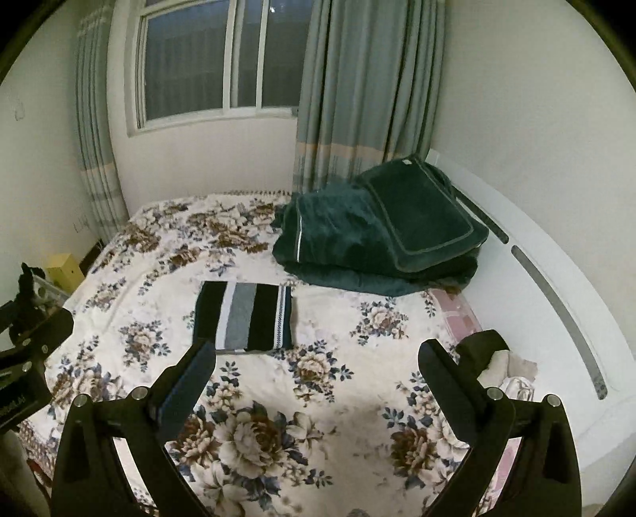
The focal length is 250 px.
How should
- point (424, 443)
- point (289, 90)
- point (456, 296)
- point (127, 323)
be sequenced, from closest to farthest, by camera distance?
point (424, 443) → point (127, 323) → point (456, 296) → point (289, 90)

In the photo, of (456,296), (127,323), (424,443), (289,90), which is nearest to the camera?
(424,443)

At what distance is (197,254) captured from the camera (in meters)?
0.867

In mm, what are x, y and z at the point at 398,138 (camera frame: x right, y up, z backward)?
(469, 728, -1188)

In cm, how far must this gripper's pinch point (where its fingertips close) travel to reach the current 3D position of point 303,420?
46.0

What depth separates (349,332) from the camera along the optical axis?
26.41 inches

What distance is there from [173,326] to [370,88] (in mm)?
1384

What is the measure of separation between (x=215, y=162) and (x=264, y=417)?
1.391 meters

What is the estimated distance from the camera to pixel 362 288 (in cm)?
77.5

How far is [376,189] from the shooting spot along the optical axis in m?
0.892

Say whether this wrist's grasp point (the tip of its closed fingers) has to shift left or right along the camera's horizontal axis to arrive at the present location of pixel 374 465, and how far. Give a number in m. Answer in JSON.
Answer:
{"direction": "right", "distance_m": 0.126}

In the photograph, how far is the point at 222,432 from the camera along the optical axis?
16.57 inches

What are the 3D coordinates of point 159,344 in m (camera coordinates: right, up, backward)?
(-0.430, -0.211, -0.560)

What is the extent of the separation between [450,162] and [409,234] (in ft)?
2.018

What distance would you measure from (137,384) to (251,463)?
348 mm

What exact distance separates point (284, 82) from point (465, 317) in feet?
4.858

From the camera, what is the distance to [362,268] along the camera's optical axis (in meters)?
0.767

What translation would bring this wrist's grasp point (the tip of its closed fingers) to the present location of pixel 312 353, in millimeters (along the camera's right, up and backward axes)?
(-8, -185, -484)

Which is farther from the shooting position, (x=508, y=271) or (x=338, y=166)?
(x=338, y=166)

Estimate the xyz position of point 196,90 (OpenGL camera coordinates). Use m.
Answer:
(-0.735, 1.103, -1.100)

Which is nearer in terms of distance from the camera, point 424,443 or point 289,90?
point 424,443

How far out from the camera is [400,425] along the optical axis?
0.466 m

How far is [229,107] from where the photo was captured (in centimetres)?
119.3

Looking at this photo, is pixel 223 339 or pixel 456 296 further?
pixel 456 296

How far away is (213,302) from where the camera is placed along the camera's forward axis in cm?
59.6

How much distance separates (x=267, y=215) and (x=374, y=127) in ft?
2.481

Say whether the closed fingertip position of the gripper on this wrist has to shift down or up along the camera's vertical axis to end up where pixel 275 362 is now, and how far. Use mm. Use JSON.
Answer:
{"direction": "down", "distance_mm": 201}
